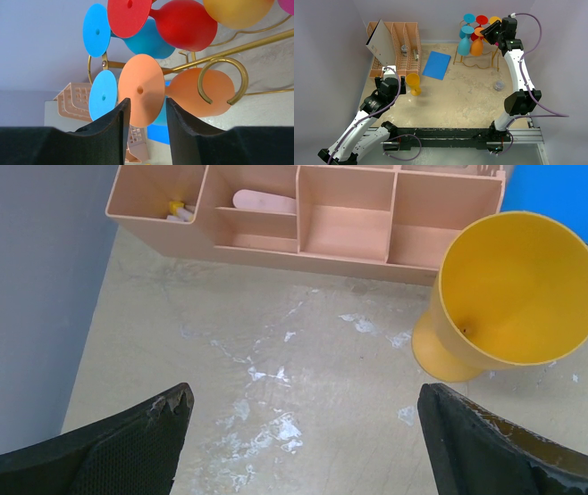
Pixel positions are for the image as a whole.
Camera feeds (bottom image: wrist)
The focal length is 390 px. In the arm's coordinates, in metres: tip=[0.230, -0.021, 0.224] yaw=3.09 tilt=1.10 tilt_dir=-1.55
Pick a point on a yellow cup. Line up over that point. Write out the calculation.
Yellow cup: pixel (512, 301)
Spot straight below the gripper: (352, 413)
Gap right in the picture ≈ 0.118 m
Gap up in the picture ≈ 0.072 m
Picture right, in the arm's axes = (cos(yaw), sin(yaw)) = (cos(3.09), sin(3.09)) = (-0.999, 0.052)
Picture up, in the arm's axes = (-sin(yaw), cos(yaw)) = (-0.052, -0.999)
Move = gap right * picture right + gap up * picture up = 0.118 * (-0.999, 0.052) + 0.072 * (-0.052, -0.999) = (-0.122, -0.066) m
Target = tip + move = (0.230, -0.021) + (-0.122, -0.066) = (0.108, -0.087) m
Distance to move = sqrt((-0.122)^2 + (-0.066)^2) = 0.139 m
Lined up before the move (within 0.02 m)? 0.139 >= 0.02, so no
